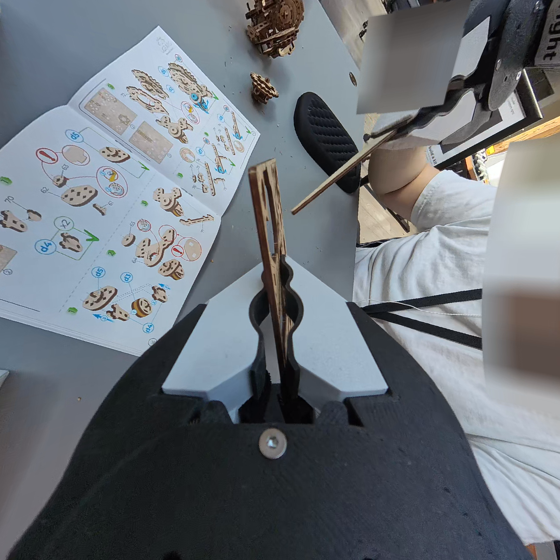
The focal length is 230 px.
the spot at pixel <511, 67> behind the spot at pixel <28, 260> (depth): 3.9 cm
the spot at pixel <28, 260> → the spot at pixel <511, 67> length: 37.9 cm
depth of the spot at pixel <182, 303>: 20.7 cm
